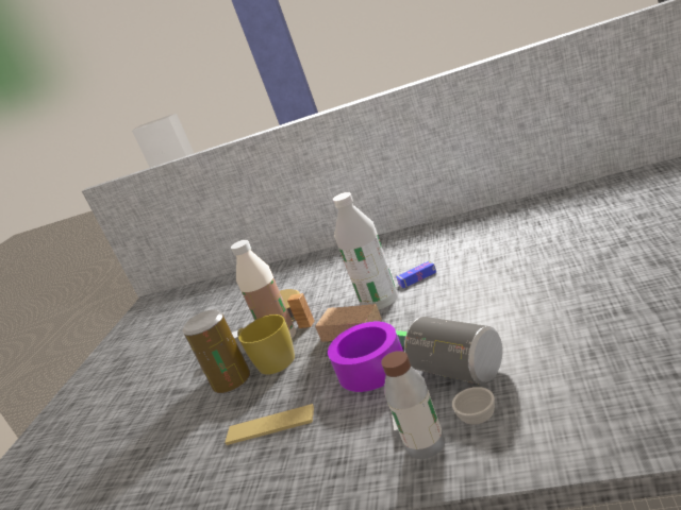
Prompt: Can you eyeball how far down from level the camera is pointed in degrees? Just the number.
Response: 22

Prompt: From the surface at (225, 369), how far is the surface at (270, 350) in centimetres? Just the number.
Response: 8

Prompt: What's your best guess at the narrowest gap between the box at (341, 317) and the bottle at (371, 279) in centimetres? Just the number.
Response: 3

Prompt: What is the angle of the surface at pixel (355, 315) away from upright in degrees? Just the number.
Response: 90

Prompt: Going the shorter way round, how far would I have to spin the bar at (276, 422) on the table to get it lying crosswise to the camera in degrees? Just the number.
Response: 1

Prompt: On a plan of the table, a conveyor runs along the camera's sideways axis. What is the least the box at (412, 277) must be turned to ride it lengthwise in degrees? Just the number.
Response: 19

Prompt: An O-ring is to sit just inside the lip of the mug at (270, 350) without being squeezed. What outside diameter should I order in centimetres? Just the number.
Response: 7

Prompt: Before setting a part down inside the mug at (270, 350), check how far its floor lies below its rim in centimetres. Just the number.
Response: 6

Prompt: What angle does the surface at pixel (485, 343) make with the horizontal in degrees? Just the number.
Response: 90

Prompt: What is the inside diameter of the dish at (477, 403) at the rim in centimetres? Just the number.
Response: 4

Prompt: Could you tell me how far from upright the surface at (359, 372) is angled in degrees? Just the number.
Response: 0

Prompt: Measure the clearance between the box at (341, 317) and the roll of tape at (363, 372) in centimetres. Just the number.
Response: 3

